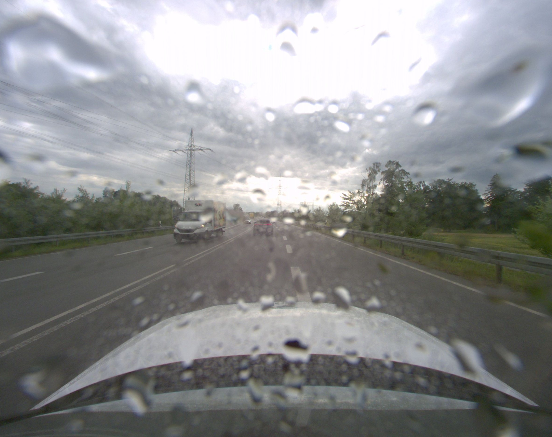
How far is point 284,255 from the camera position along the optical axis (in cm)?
935

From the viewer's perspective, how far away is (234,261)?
8007 mm

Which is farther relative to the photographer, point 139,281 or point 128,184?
point 128,184

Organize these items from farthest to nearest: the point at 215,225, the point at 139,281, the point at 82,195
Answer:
the point at 82,195 > the point at 215,225 > the point at 139,281

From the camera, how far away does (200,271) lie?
6541 mm

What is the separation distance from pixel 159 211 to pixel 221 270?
2672cm

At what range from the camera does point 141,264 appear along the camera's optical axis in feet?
25.6

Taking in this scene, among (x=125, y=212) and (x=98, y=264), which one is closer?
(x=98, y=264)

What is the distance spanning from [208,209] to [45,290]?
13026mm

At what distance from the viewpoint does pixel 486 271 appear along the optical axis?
6066 millimetres

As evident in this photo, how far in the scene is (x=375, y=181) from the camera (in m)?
54.1

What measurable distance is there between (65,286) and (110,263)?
272 cm

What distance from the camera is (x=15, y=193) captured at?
14.8 m

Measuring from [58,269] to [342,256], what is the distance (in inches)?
379

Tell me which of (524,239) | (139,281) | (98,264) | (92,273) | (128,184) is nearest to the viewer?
(139,281)

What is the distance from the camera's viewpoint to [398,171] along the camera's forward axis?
5386 centimetres

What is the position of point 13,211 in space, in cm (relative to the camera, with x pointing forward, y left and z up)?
(1306, 1510, 39)

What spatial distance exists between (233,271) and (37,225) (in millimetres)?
17135

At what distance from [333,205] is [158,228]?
27.3m

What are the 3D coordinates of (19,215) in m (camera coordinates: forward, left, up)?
(13.02, 14.71, 0.20)

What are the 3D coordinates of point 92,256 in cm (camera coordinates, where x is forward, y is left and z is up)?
(997, 806, -163)

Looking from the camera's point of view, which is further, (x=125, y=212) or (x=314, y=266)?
(x=125, y=212)

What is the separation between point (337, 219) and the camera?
38087 mm
